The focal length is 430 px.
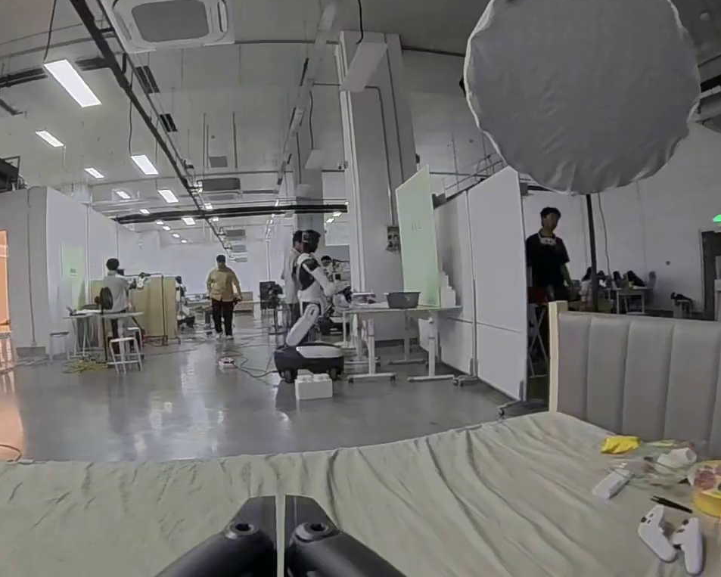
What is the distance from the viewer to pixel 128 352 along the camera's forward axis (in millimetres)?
5311

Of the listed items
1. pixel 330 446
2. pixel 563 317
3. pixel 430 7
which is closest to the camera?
pixel 563 317

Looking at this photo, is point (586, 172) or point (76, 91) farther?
point (76, 91)

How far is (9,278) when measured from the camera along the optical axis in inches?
210.89

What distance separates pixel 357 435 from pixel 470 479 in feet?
6.030

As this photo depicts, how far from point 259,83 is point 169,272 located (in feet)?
12.421

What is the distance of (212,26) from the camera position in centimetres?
307.7

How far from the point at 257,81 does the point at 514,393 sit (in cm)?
659.4

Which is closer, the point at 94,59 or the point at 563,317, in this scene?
the point at 563,317

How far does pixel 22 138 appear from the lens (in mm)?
5661

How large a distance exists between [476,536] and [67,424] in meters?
3.315

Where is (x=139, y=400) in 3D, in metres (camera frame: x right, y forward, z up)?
(-2.035, 3.548, -1.048)

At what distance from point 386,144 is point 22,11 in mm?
5607

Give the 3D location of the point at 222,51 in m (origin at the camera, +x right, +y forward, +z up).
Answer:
(-2.093, 6.129, 3.922)

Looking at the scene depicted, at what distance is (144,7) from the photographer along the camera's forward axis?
2608 millimetres

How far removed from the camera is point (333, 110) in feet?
23.453

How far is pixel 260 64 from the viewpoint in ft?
21.606

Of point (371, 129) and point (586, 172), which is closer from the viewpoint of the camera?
point (586, 172)

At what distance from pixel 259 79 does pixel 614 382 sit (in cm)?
747.1

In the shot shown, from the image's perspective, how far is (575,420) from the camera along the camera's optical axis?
4.215 ft

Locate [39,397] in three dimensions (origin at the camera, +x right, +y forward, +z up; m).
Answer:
(-3.255, 3.472, -1.114)

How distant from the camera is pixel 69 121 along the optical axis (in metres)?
6.094

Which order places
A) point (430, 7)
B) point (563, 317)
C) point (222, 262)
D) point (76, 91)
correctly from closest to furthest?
point (563, 317), point (76, 91), point (430, 7), point (222, 262)
